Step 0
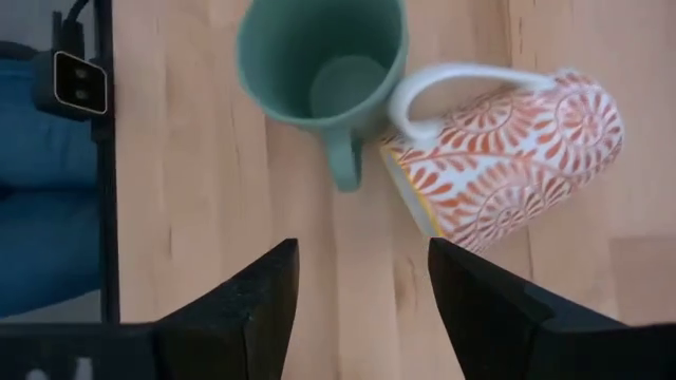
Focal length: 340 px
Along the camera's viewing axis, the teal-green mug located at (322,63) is 25cm out.
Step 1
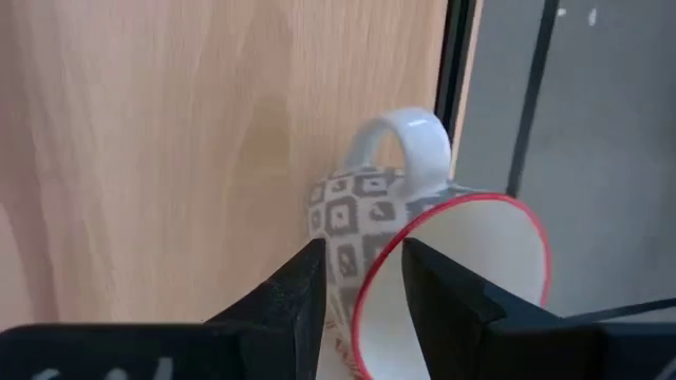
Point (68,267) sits 18cm from the camera.
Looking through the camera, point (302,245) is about 22cm away.
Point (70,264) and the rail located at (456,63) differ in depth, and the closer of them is point (70,264).
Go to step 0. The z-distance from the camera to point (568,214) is 22cm.
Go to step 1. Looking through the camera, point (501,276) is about 14cm away.
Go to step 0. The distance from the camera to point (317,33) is 22cm.
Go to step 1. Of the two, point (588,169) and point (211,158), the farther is point (588,169).
